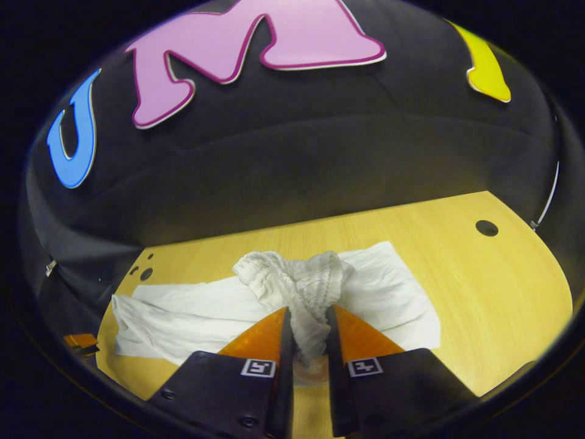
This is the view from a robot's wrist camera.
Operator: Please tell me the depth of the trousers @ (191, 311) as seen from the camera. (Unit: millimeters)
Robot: 267 mm
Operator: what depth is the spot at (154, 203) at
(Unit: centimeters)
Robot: 35.0 cm
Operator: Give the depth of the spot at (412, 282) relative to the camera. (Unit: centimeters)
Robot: 21.4 cm
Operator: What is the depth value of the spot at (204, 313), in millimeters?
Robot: 262 mm
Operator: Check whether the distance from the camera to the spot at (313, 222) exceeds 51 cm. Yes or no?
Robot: no
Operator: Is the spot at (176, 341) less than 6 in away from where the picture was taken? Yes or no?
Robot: no
